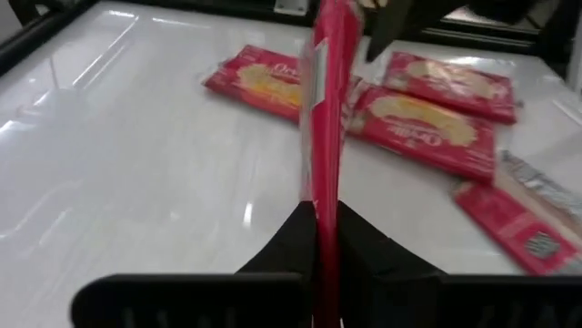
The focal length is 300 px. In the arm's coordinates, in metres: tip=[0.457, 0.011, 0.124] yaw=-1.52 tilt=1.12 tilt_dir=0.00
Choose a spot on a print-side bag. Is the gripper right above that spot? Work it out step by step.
Print-side bag: pixel (326, 119)
Going straight down, the gripper lands at: (320, 218)
Offset right in the image ≈ -0.001 m
Offset up in the image ≈ 0.023 m
Image right, in the arm's axes = (cos(yaw), sin(yaw)) = (cos(-1.52), sin(-1.52)) = (0.051, -0.999)
Image up, in the arm's axes = (-sin(yaw), cos(yaw)) = (0.999, 0.051)
Move = offset right * image right + offset up * image up = -0.001 * (0.051, -0.999) + 0.023 * (0.999, 0.051) = (0.023, 0.002) m
New position = tip + move = (0.457, 0.011) + (0.023, 0.002) = (0.480, 0.013) m
Distance to move = sqrt(0.023^2 + 0.002^2) = 0.023 m
Lined up (within 0.02 m)? 0.023 >= 0.02, so no
